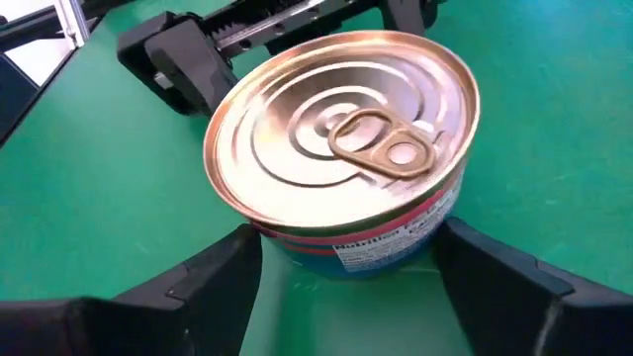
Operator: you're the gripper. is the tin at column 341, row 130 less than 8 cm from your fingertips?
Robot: Yes
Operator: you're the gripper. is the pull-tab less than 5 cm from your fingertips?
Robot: Yes
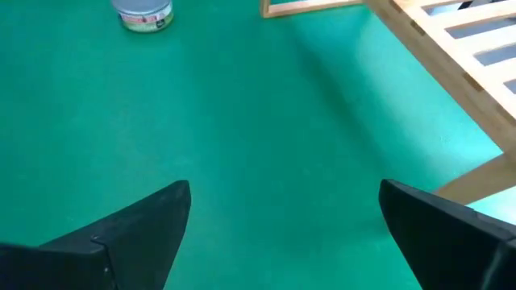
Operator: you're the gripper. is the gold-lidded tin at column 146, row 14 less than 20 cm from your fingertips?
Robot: No
